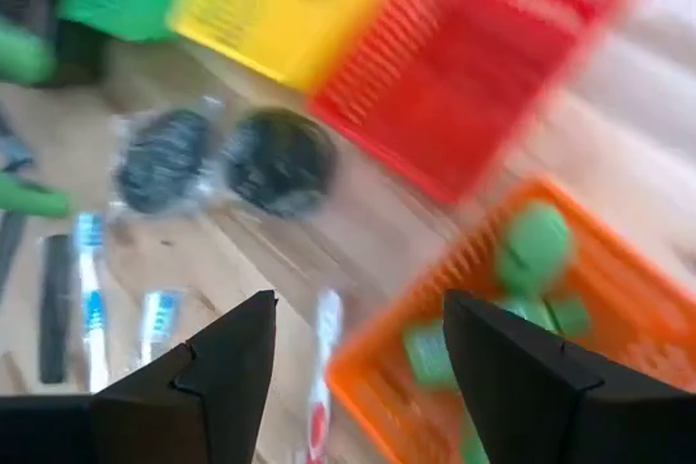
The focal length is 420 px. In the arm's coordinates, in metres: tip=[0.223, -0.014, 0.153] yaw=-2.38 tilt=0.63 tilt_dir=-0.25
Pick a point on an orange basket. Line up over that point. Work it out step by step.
Orange basket: at (657, 334)
Where the gripper would land: (439, 303)
Offset right in the image ≈ 0.109 m
Offset up in the image ≈ -0.017 m
Image right, in the arm's axes = (cos(yaw), sin(yaw)) = (cos(-2.38), sin(-2.38)) = (-0.724, -0.690)
Image up, in the arm's axes = (-sin(yaw), cos(yaw)) = (0.690, -0.724)
Move = offset right × image right + offset up × image up = 0.109 × (-0.724, -0.690) + (-0.017) × (0.690, -0.724) = (-0.091, -0.063) m
New position = tip + move = (0.223, -0.014) + (-0.091, -0.063) = (0.132, -0.077) m
Length of the move = √((-0.091)² + (-0.063)²) = 0.111 m
Already lined up (within 0.02 m)? 0.111 ≥ 0.02, so no
